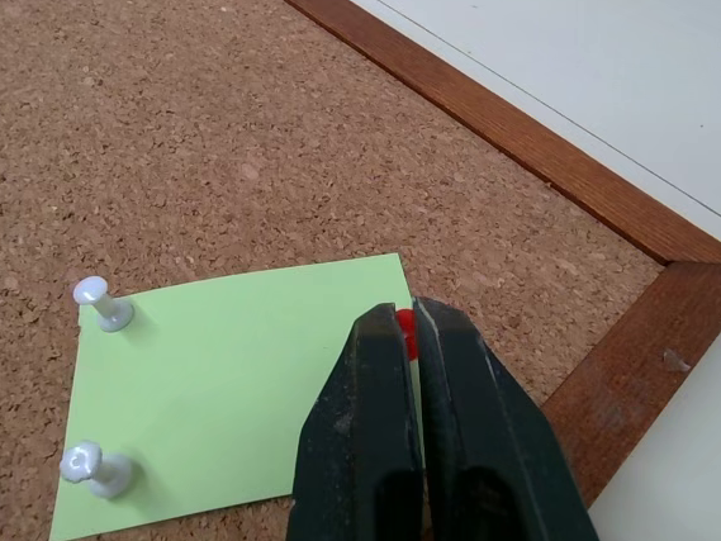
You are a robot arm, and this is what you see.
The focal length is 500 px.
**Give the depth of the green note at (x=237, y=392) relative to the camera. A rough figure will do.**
About 4 inches

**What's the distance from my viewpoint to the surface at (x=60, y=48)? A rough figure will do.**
About 6 inches

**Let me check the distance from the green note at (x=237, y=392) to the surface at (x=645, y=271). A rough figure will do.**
About 4 inches

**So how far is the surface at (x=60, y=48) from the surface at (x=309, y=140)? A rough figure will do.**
About 4 inches

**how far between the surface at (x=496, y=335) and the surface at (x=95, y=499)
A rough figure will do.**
About 3 inches

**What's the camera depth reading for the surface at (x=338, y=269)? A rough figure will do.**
About 5 inches

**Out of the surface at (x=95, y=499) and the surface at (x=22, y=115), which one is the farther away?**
The surface at (x=22, y=115)

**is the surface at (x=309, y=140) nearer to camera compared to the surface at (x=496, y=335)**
No

